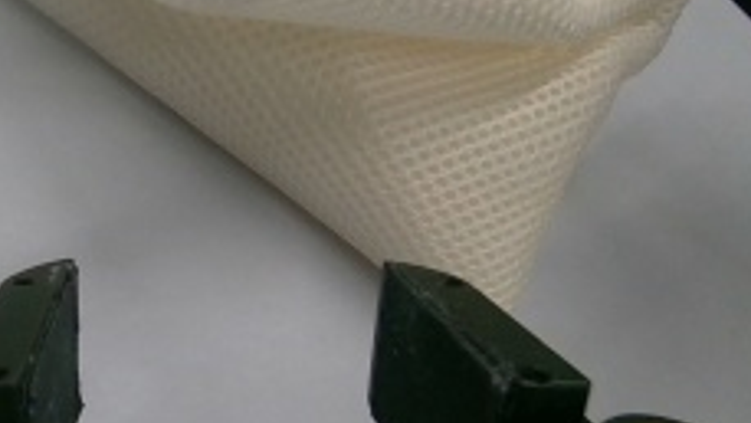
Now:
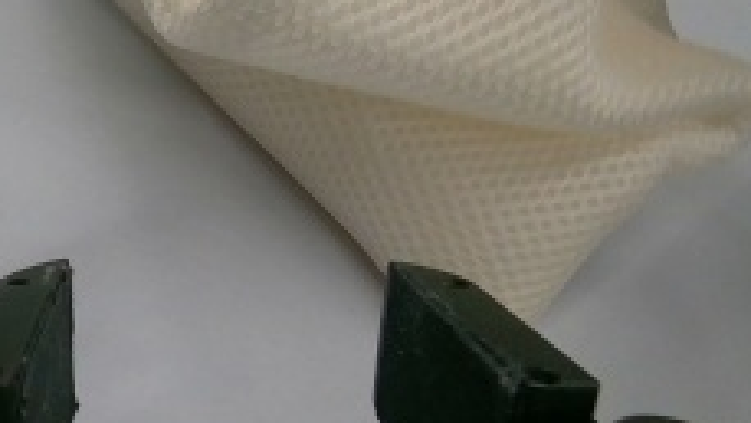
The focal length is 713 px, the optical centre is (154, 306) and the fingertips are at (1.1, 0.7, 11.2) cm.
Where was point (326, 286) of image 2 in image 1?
[306, 278]
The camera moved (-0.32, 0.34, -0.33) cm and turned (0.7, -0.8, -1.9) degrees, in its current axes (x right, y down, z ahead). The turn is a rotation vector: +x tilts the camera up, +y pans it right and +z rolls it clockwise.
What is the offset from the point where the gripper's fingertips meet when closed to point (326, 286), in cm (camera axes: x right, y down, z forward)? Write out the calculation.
Same point in image 1: (306, 278)
Lens distortion: small
With the camera's turn undone = (306, 278) rotated by (-0.7, 0.8, 1.9) degrees = (317, 292)
Shift in x = 317 − 326 = -9 px, too small to triangulate
Depth by eye ≈ 21.1 cm
Right of the camera = (x − centre x) × depth / focal length = (326 − 154) × 21.1 / 713 = 5.1 cm
Down from the camera = (y − centre y) × depth / focal length = (286 − 306) × 21.1 / 713 = -0.6 cm
From the fingertips = (right, down, depth) − fingertips = (5.1, -0.6, 21.1) − (1.1, 0.7, 11.2) = (4.0, -1.3, 9.9) cm
Would closing now pinch that exact spot? no
